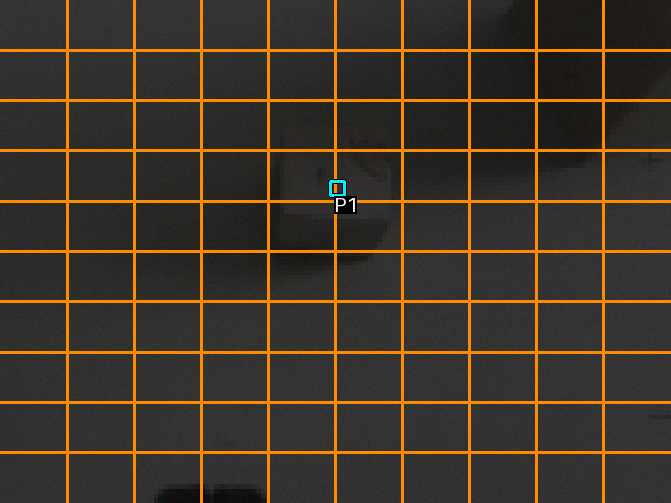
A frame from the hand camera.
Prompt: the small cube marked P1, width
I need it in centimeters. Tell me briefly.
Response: The small cube marked P1 has a width of 4.1 cm.

